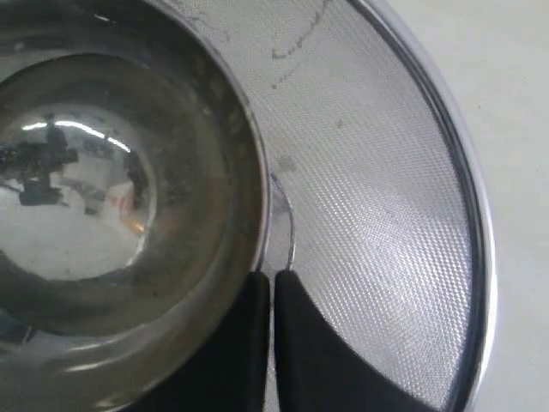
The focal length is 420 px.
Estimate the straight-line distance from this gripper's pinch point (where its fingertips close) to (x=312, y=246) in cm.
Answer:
6.3

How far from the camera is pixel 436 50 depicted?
0.646 feet

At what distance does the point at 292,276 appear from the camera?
4.18 inches

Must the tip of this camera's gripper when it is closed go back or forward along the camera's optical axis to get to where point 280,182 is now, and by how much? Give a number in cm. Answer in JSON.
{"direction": "forward", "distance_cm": 6.1}

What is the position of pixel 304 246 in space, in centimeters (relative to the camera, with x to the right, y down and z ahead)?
(1.3, 2.6, 18.1)

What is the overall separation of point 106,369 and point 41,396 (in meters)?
0.021

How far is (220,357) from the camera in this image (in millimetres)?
74

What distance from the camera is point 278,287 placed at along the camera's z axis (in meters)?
0.099

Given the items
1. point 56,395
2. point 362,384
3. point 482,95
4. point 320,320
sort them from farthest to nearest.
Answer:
point 482,95 → point 56,395 → point 320,320 → point 362,384

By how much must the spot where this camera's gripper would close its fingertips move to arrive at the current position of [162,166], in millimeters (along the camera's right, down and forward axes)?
(-41, -40, 40)

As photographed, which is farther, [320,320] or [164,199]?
[164,199]

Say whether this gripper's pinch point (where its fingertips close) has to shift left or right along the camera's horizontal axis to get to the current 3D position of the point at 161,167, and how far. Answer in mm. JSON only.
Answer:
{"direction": "left", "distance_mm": 42}

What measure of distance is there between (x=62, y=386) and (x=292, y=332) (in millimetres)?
102

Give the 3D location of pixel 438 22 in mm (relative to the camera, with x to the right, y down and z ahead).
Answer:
(76, -76, 197)

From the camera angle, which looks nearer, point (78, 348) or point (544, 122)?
point (78, 348)

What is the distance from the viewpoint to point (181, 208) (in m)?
0.161

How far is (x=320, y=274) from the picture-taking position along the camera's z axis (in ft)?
0.595

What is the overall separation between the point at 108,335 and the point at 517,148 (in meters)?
0.190

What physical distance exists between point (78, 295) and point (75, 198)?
0.034 m

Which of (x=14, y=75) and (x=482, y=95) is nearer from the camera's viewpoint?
(x=14, y=75)

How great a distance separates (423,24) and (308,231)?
0.110 m

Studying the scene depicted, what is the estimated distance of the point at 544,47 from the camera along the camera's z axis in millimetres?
198

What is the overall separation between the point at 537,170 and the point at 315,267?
0.113 metres

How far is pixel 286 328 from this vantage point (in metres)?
0.083

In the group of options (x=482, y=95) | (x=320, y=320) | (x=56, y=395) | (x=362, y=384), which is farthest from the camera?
(x=482, y=95)

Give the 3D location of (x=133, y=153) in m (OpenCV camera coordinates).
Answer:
(-0.052, -0.012, 0.157)

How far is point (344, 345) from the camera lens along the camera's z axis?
0.251 ft
